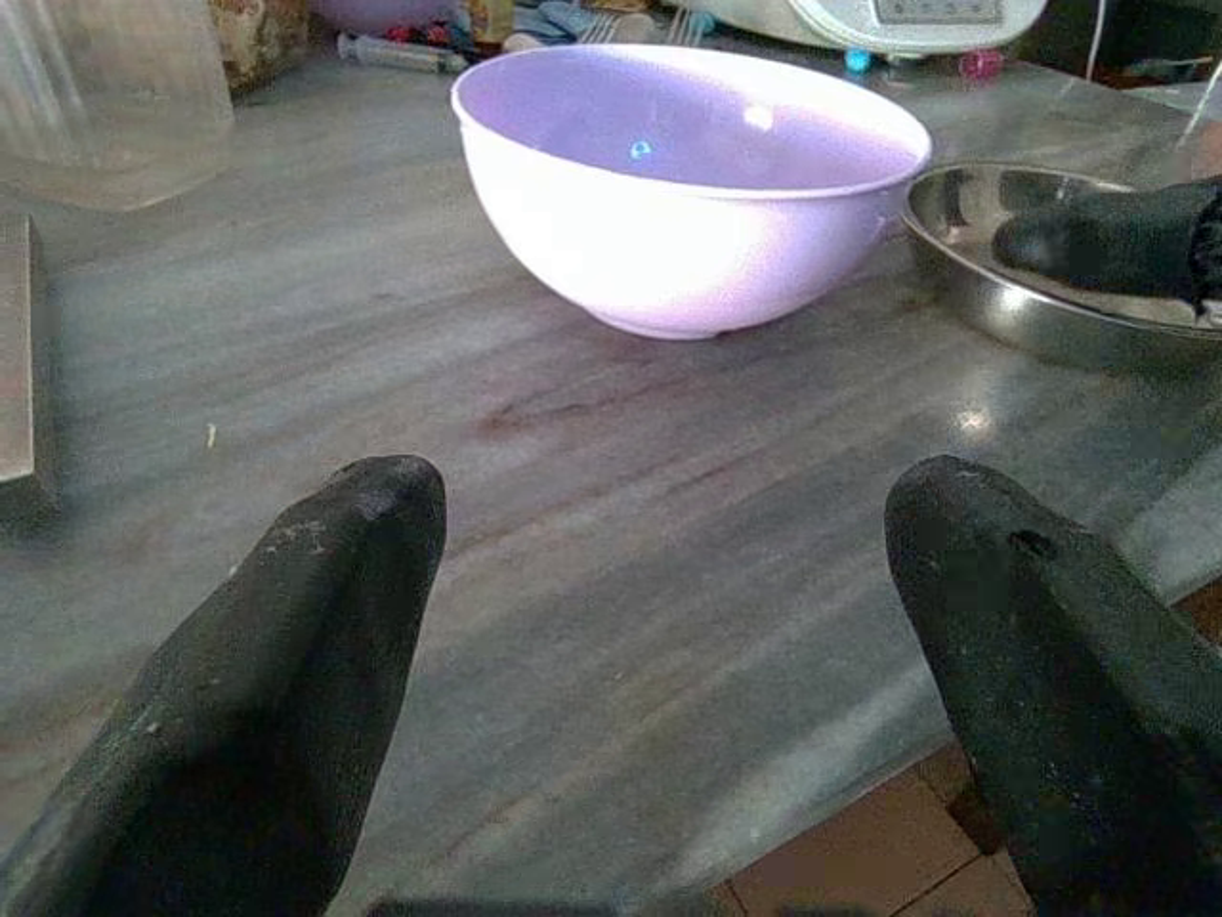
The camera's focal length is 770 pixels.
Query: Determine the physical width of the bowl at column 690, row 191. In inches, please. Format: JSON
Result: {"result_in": 4.3}
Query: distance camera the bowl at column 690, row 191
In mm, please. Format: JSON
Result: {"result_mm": 174}
